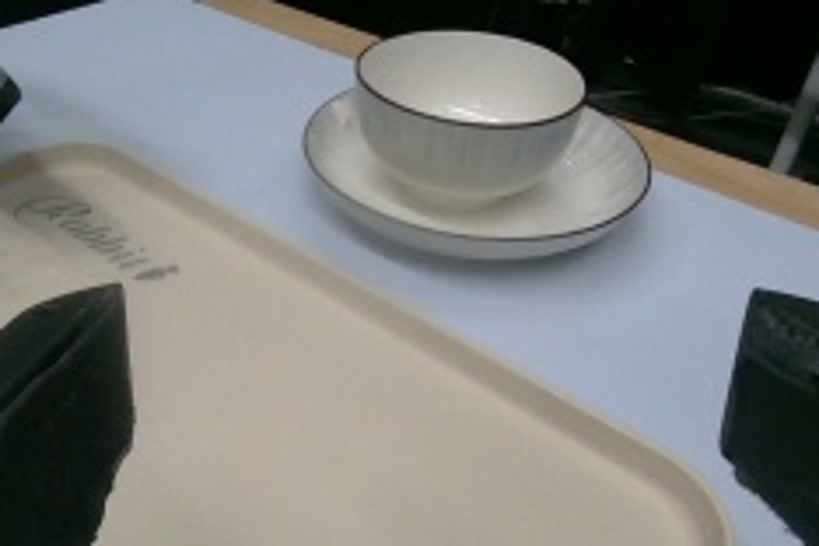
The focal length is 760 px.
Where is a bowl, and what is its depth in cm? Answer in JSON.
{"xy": [470, 99], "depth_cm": 41.8}
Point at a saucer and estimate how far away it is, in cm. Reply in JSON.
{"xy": [614, 162], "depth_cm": 40.3}
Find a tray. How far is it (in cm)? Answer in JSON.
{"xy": [397, 540], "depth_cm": 24.2}
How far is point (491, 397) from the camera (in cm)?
29.3
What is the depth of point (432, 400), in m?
0.291
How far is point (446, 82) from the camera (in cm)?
41.7
